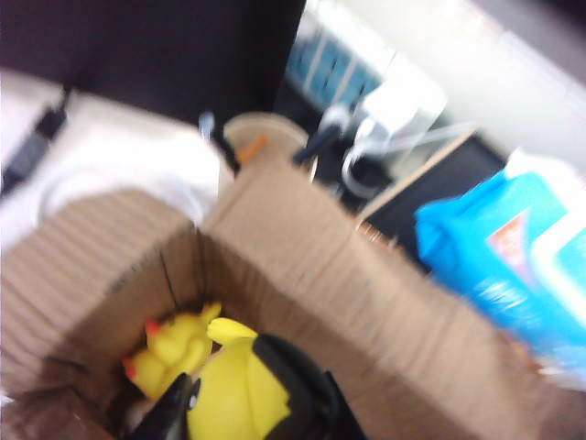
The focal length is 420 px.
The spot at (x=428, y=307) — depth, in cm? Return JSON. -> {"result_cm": 20.1}
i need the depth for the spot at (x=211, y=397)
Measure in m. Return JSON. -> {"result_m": 0.087}
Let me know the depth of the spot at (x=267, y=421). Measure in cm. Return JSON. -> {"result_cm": 8.0}
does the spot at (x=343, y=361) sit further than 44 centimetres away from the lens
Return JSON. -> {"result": false}
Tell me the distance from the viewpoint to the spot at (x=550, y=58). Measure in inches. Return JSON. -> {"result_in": 13.2}
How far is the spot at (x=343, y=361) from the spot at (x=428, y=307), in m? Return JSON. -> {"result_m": 0.049}
